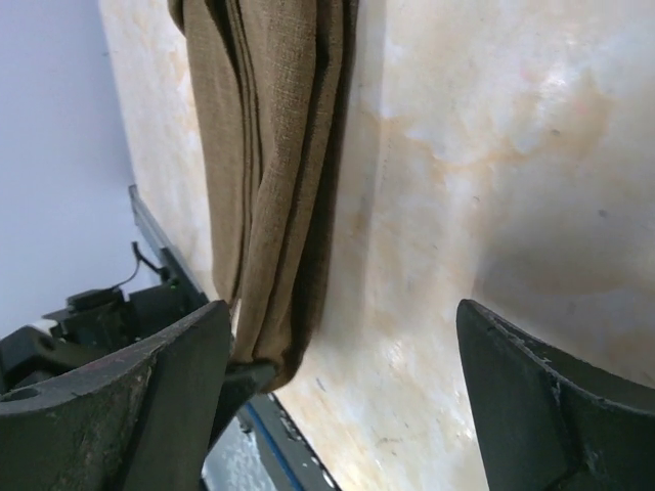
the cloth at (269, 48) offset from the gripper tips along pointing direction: 9.2 cm
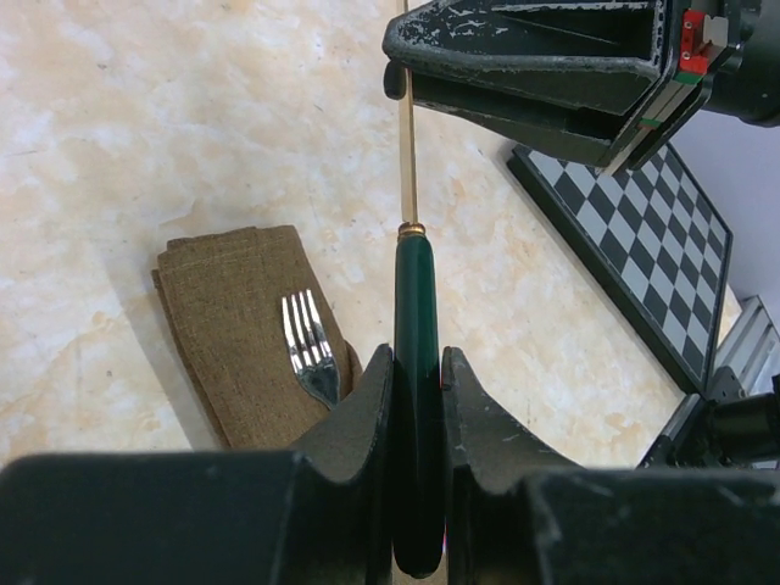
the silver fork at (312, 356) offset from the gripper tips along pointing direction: 7.2 cm
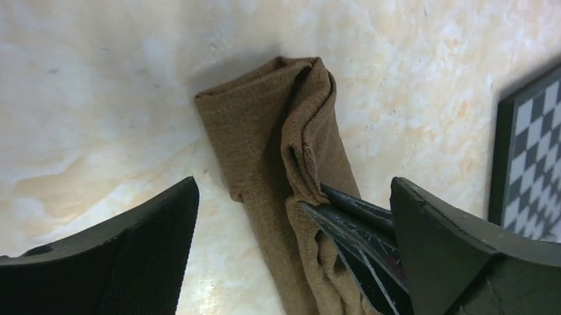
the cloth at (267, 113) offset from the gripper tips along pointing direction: 5.6 cm
